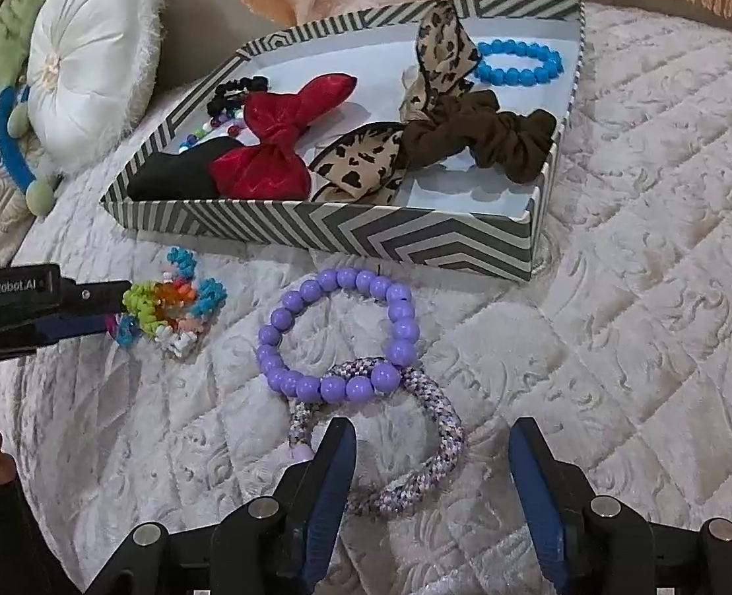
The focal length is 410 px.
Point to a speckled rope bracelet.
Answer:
(402, 494)

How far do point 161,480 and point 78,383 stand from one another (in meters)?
0.127

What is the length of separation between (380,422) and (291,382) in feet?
0.123

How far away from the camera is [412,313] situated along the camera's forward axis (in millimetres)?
145

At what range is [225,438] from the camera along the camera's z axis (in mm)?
156

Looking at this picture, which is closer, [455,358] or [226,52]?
[455,358]

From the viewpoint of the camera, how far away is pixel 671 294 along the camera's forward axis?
0.118m

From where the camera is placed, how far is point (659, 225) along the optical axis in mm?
134

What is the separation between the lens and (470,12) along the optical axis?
0.250 metres

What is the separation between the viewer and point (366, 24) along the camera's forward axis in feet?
0.978

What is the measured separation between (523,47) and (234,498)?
0.306 metres

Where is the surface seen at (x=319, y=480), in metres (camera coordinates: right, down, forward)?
(-0.012, 0.043, 0.090)

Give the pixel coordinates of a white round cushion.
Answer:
(86, 69)

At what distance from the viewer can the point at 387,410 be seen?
0.136 metres

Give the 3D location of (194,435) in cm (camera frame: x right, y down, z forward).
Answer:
(-7.8, 5.9, 16.3)

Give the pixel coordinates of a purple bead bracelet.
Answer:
[336,385]

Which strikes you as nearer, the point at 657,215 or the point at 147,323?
the point at 657,215

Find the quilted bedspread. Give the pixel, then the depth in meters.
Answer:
(718, 253), 0.117 meters

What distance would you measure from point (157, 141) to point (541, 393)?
1.179ft

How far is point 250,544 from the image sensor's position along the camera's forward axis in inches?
2.60

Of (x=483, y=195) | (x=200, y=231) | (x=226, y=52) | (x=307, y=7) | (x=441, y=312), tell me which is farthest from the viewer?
(x=226, y=52)

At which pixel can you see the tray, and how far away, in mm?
[355, 234], 162 mm
